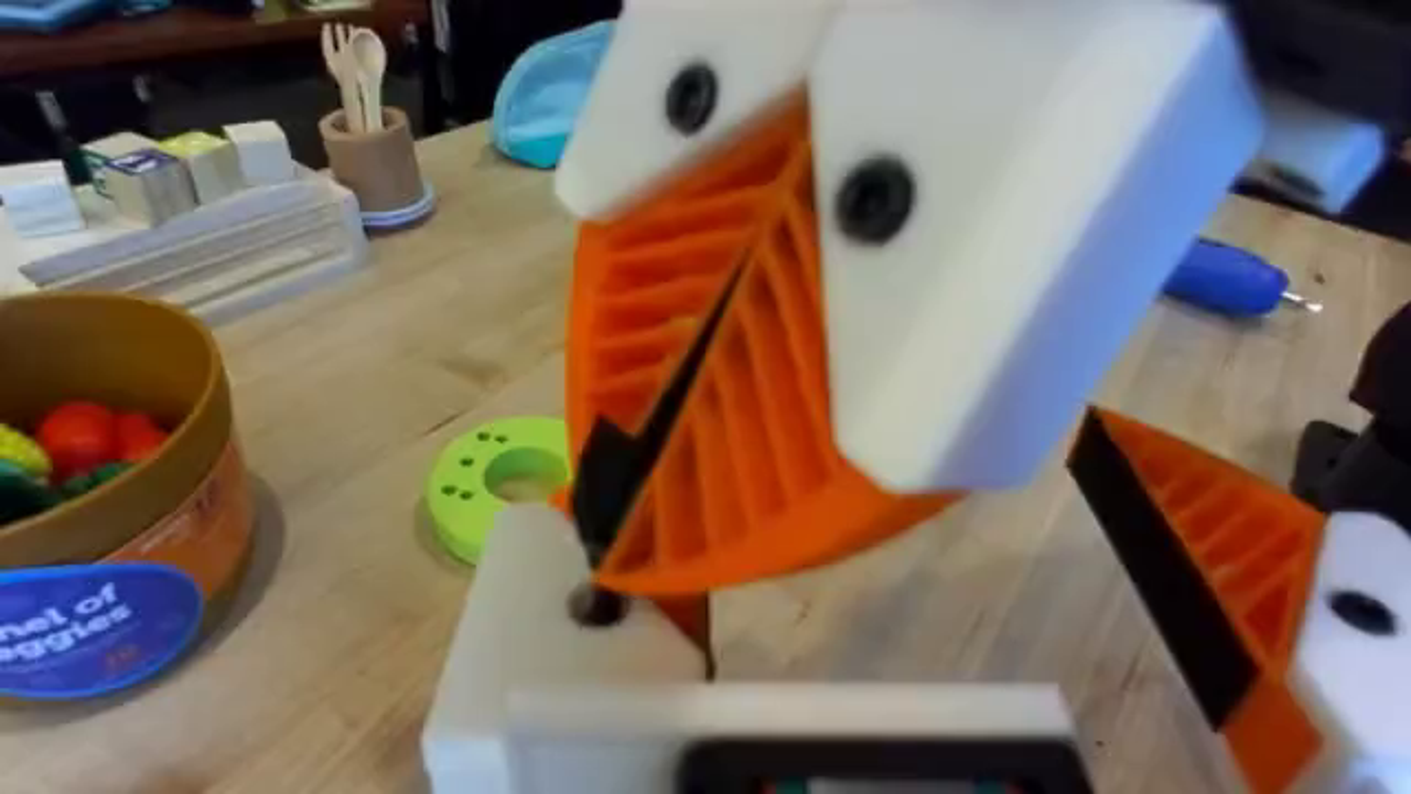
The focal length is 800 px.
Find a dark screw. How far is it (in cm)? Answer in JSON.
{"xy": [878, 188], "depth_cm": 11.0}
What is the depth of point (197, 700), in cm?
29.4
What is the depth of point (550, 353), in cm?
48.2
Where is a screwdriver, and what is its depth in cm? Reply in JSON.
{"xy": [1226, 283], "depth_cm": 56.9}
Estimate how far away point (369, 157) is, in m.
0.549
